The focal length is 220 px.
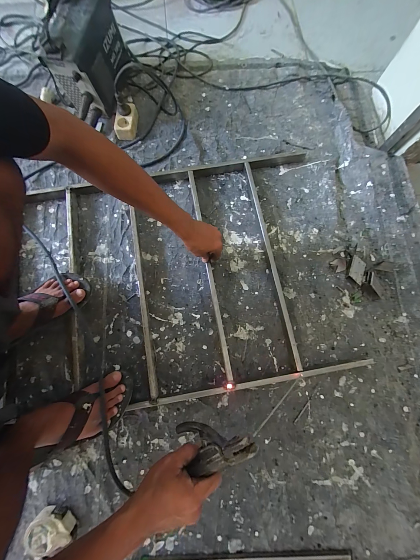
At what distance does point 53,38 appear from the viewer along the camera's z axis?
572mm

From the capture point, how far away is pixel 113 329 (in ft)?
1.894

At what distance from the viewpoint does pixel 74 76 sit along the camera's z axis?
0.606 meters

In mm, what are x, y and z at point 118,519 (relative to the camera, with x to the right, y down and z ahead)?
(-118, 310, 276)

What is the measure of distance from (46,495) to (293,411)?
609 millimetres

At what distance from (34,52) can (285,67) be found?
88.6cm

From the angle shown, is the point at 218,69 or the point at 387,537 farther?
the point at 218,69

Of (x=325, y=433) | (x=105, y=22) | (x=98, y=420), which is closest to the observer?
(x=98, y=420)

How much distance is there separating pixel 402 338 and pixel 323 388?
10.06 inches

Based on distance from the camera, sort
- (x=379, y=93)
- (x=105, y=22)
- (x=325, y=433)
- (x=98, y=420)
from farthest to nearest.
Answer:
(x=379, y=93) → (x=105, y=22) → (x=325, y=433) → (x=98, y=420)

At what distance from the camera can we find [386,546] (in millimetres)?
463

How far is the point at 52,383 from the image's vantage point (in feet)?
1.789

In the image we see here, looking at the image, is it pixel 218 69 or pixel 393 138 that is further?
pixel 218 69

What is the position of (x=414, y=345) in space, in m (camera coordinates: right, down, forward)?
(0.529, 0.170, 0.560)

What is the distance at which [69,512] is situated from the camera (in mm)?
475

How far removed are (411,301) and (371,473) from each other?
16.89 inches

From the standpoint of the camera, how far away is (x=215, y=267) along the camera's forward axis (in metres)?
0.617

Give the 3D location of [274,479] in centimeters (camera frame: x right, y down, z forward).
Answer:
(15.0, 46.7, 50.1)

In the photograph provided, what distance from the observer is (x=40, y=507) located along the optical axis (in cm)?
48.5

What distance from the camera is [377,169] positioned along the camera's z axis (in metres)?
0.644

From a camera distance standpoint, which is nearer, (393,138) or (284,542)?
(284,542)

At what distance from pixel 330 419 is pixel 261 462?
0.196m

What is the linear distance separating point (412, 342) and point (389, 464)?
0.298m
